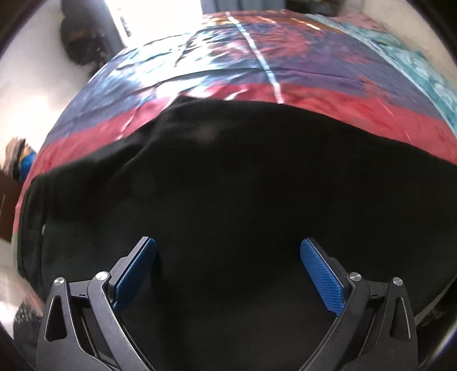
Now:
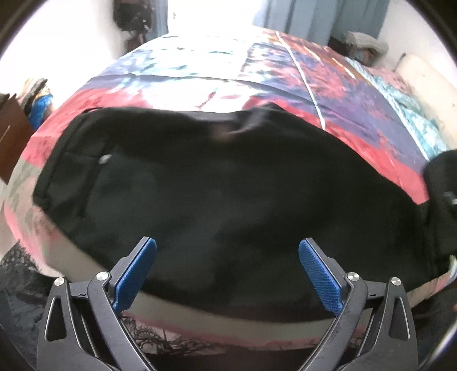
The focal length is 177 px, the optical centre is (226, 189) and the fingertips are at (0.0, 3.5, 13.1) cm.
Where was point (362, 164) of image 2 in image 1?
[347, 130]
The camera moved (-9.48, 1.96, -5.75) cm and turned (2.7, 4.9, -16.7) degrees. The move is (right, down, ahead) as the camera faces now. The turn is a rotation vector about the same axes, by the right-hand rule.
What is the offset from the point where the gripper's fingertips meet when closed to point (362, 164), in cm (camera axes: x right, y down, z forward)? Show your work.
Same point in image 1: (347, 130)
Lens distortion: too large to triangulate
Estimated depth: about 20.2 cm
Right of the camera: about 20.3 cm
Down from the camera: about -3.7 cm
From the fingertips = (right, down, depth) - fingertips = (20.3, -3.7, 20.2) - (0.0, 3.5, 13.1) = (20.3, -7.2, 7.1) cm
Would the fingertips close on that exact spot? no
